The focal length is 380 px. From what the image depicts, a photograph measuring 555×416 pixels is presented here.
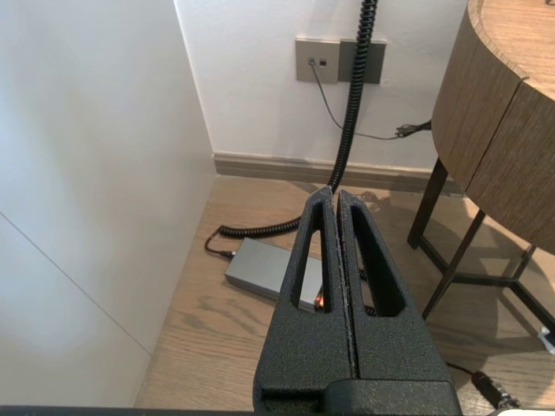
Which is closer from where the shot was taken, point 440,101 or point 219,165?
point 440,101

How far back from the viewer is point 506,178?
1.214 feet

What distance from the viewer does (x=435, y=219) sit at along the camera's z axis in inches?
37.99

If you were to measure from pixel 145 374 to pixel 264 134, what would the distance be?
59.9 centimetres

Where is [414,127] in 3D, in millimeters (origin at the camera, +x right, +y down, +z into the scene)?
(307, -181, 820)

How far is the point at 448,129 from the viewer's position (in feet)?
1.44

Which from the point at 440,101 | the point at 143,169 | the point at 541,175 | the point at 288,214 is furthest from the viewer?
the point at 288,214

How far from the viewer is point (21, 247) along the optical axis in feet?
1.45

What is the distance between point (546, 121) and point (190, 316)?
74.7 cm

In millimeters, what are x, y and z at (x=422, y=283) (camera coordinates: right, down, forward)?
(338, 177, 850)

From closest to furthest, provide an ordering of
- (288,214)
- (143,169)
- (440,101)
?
(440,101) < (143,169) < (288,214)

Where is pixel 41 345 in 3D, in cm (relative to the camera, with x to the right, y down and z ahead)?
(-29.3, 17.3, 48.7)

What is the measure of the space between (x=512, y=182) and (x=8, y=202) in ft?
1.73

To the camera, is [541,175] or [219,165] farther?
[219,165]

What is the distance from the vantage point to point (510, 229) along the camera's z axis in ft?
1.30

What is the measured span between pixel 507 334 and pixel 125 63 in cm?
88.8

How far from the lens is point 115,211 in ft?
2.01

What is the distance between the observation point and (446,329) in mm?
784

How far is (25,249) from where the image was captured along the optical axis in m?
0.45

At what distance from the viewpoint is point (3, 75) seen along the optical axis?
15.60 inches

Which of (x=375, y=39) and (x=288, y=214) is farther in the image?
(x=288, y=214)

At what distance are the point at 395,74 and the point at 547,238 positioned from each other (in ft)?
1.60

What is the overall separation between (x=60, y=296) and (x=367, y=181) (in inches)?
29.48
